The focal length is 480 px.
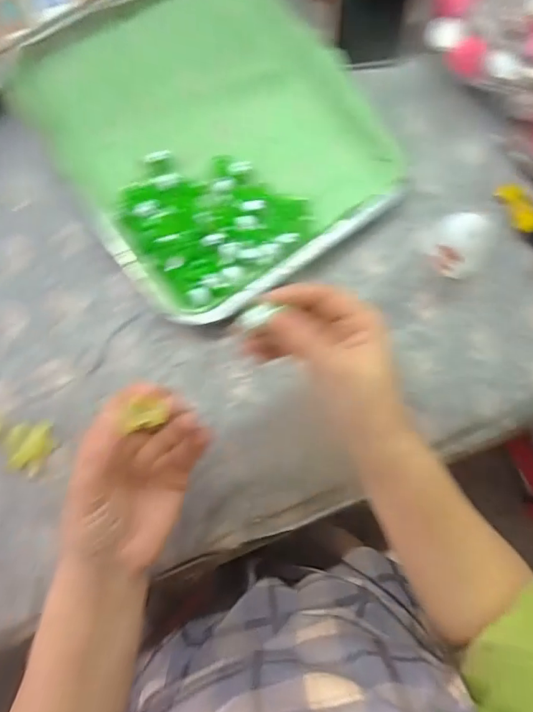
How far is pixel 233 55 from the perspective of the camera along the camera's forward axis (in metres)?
0.416

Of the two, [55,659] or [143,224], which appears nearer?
[55,659]

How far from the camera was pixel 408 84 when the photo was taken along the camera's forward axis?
1.331 ft

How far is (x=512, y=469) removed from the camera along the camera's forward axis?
96.5 cm

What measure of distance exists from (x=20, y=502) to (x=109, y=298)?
165 mm

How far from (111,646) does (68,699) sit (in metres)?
0.035

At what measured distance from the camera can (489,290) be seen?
39.4 centimetres

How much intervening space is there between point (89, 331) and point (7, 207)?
12.3 centimetres

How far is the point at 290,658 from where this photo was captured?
0.296 meters

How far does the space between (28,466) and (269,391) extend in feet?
0.619

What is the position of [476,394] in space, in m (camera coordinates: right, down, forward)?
(0.171, 0.030, 0.384)

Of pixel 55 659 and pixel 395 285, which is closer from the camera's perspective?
pixel 55 659

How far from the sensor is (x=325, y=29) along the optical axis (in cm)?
41.3

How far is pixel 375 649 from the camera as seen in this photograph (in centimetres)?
29.5

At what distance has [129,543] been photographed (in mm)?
301

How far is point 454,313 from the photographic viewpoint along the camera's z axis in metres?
0.395

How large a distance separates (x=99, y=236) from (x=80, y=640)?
0.283 metres

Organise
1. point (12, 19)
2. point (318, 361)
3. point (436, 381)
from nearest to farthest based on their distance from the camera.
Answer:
point (318, 361), point (436, 381), point (12, 19)

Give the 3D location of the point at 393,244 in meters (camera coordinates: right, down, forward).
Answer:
(0.111, -0.097, 0.404)

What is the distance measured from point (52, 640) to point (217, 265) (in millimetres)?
269

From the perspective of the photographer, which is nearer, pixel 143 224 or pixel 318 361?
pixel 318 361

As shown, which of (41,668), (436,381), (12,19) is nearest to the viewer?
(41,668)

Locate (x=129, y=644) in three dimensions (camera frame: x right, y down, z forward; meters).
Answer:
(-0.086, 0.182, 0.326)
